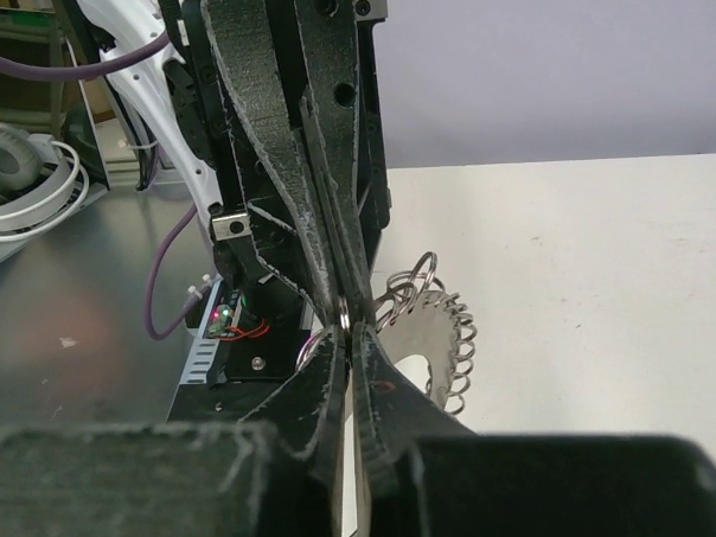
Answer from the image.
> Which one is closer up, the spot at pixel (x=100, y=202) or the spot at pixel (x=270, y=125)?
The spot at pixel (x=270, y=125) is in front.
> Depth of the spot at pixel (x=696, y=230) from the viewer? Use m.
I'd say 0.58 m.
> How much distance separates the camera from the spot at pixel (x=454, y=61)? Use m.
0.67 m, roughly.
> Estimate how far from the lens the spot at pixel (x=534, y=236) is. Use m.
About 0.60 m from the camera.
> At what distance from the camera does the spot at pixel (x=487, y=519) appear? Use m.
It's 0.03 m away.
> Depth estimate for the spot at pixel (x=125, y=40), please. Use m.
I'd say 0.41 m.
